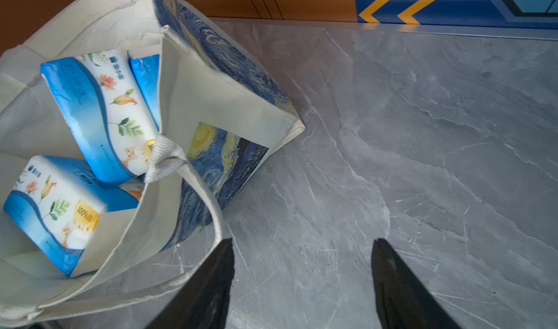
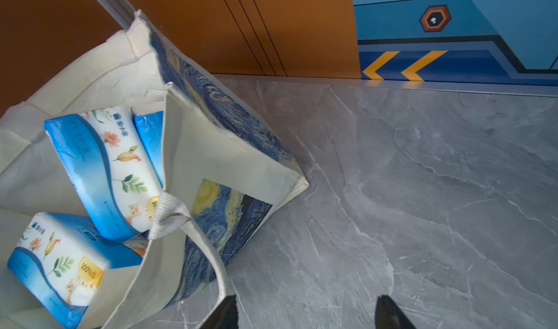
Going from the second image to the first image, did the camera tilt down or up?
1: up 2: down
2
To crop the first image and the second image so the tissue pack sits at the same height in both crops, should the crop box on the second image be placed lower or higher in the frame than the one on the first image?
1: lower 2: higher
1
